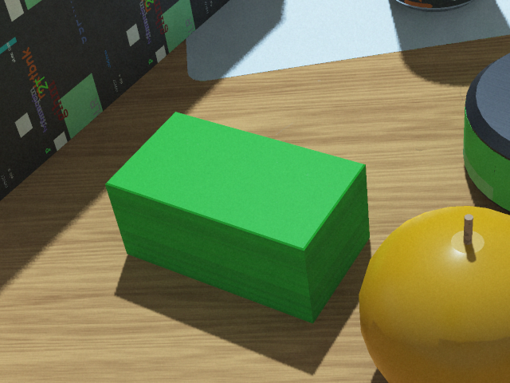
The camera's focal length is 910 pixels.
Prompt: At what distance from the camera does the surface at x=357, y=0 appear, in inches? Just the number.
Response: 19.4

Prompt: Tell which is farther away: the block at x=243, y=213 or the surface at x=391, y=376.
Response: block at x=243, y=213

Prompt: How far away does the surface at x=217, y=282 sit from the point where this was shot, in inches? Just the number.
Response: 13.7

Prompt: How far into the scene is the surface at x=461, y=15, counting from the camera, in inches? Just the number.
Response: 18.5

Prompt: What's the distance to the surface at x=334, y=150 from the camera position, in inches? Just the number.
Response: 15.9

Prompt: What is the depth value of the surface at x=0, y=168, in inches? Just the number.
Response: 15.7

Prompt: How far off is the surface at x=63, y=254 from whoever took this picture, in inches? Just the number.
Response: 14.8

